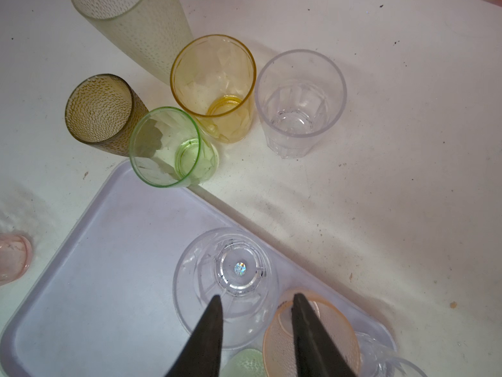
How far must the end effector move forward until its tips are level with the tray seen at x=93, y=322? ~3.7 in
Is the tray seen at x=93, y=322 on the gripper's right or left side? Left
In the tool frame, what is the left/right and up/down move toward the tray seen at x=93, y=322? Left: 7.5 in, down: 6.3 in
